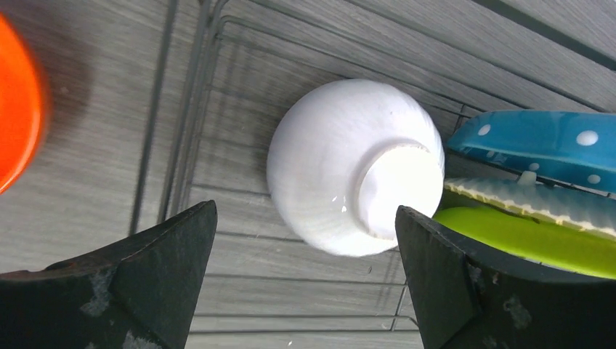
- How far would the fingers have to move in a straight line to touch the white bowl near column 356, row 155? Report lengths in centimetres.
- 4 cm
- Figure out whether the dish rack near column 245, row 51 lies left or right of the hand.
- left
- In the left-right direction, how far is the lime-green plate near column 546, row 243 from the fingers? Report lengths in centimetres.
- right: 14 cm
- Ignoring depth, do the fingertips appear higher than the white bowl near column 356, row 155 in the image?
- no
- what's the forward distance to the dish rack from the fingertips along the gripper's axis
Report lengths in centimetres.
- 11 cm
